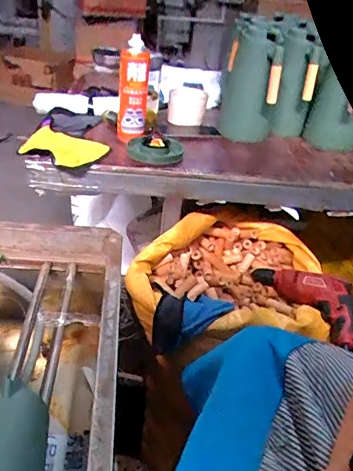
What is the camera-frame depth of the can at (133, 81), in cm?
93.8
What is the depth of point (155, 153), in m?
0.948
